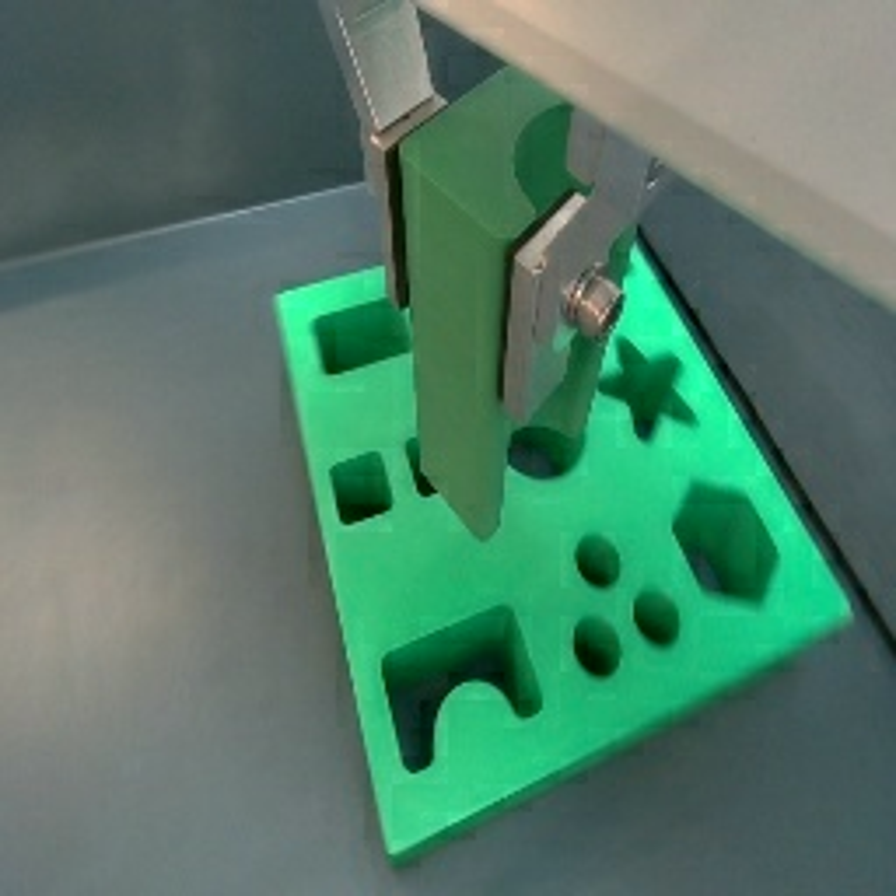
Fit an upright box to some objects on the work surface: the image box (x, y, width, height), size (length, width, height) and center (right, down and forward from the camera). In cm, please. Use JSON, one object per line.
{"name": "green shape sorting board", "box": [276, 248, 574, 613], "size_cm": [23.0, 22.7, 5.0], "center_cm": [4.5, 1.3, 30.7]}

